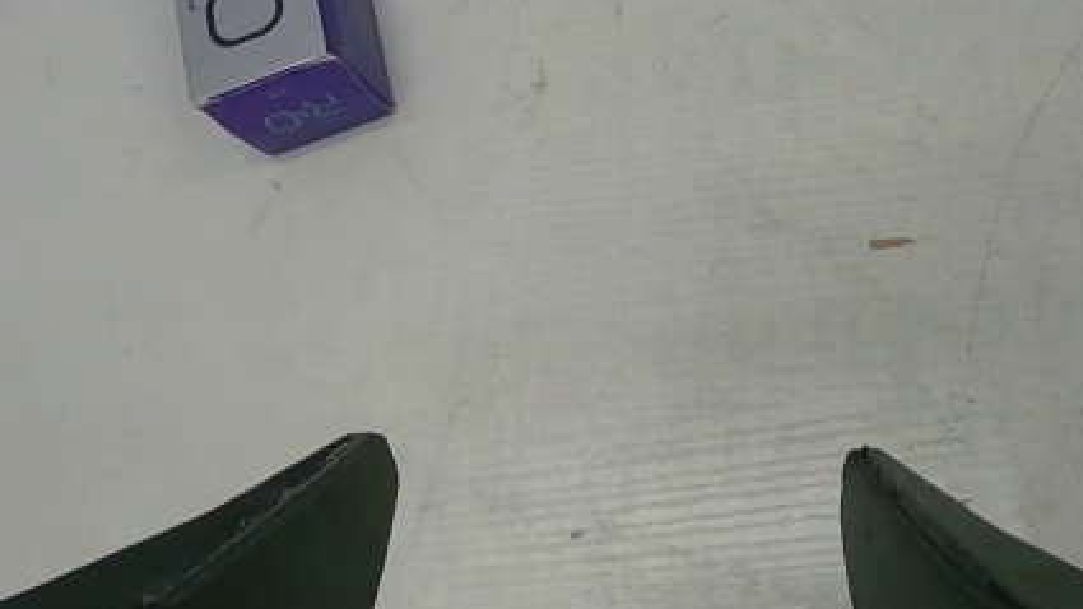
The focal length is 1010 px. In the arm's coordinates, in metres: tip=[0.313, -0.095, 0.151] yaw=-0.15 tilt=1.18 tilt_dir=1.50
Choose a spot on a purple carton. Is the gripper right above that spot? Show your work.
Purple carton: pixel (276, 8)
Where the gripper would land: (723, 555)
Error right in the image ≈ -0.130 m
Error up in the image ≈ 0.159 m
Image right, in the arm's axes = (cos(yaw), sin(yaw)) = (cos(-0.15), sin(-0.15)) = (0.989, -0.149)
Image up, in the arm's axes = (-sin(yaw), cos(yaw)) = (0.149, 0.989)
Move = error right × image right + error up × image up = -0.130 × (0.989, -0.149) + 0.159 × (0.149, 0.989) = (-0.105, 0.177) m
Goal = tip + move = (0.313, -0.095) + (-0.105, 0.177) = (0.208, 0.082) m
Length of the move = √((-0.105)² + 0.177²) = 0.206 m
Lined up (within 0.02 m)? 0.206 ≥ 0.02, so no
